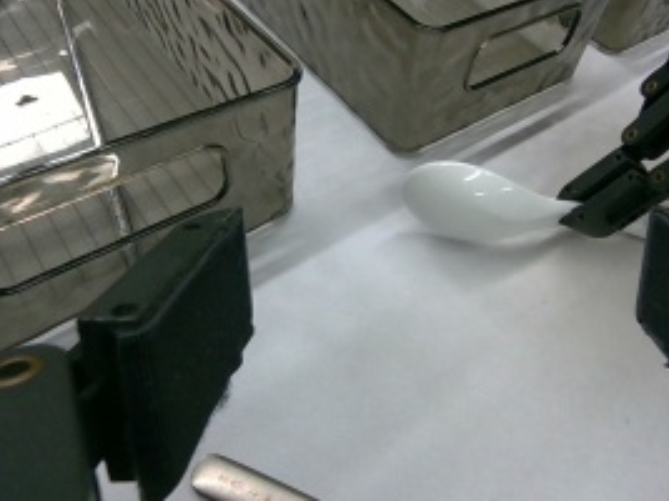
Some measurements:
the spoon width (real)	0.033 m
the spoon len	0.071 m
